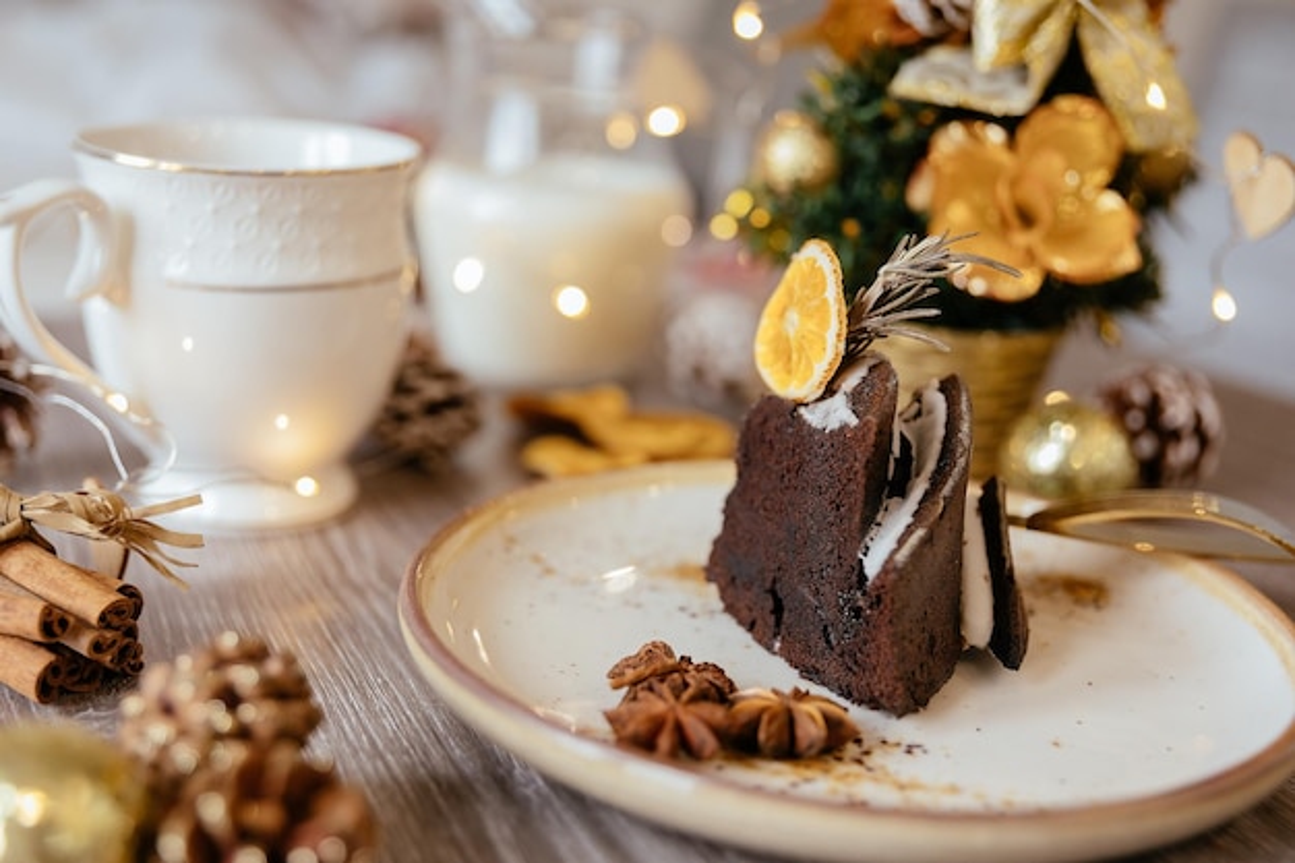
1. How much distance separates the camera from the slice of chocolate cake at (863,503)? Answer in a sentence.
The slice of chocolate cake at (863,503) lies at roughly 48.3 cm from the camera.
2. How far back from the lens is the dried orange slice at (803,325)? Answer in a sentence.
The camera is separated from the dried orange slice at (803,325) by 50.3 cm.
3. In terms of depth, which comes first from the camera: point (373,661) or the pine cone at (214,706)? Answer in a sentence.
Checking point (373,661) against the pine cone at (214,706), the one with less depth is the pine cone at (214,706).
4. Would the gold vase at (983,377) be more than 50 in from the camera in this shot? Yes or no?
no
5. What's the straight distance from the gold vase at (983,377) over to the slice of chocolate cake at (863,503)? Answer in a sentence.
The direct distance between the gold vase at (983,377) and the slice of chocolate cake at (863,503) works out to 17.0 cm.
